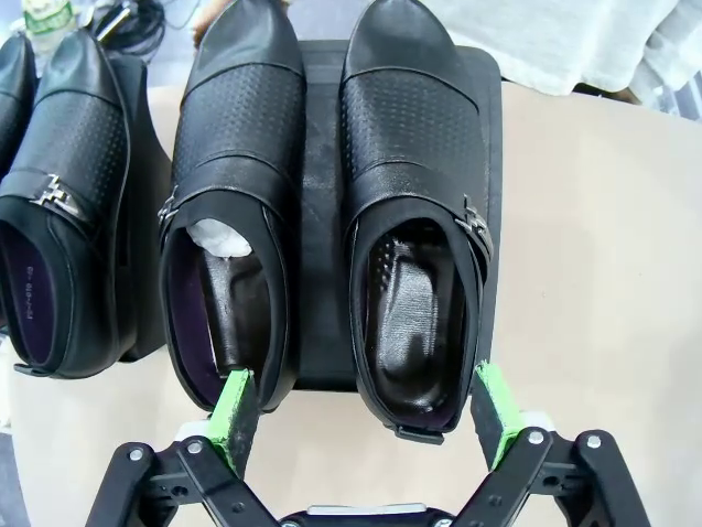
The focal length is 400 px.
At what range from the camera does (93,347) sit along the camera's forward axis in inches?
9.00

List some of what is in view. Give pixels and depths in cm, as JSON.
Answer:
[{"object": "stand", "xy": [321, 219], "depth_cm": 26.9}]

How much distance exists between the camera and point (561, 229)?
35.0 cm

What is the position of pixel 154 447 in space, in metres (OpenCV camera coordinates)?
(-0.194, 0.181, 0.332)

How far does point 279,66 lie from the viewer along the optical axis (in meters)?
0.220

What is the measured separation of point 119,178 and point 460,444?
35.6 centimetres

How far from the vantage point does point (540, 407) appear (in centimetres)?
32.7

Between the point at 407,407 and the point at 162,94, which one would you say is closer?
the point at 407,407

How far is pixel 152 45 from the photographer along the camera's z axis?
1.490 m

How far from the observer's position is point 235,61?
0.218 m

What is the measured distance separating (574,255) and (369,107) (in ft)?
0.879

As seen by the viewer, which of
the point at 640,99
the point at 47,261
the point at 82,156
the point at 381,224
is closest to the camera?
the point at 381,224

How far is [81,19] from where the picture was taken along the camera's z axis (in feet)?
4.269

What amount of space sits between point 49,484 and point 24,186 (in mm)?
379

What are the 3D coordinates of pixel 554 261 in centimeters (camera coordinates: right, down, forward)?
(19.4, -0.2, 34.6)

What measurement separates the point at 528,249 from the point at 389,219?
0.774 ft

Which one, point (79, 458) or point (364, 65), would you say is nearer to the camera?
point (364, 65)

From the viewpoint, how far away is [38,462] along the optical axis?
1.085ft
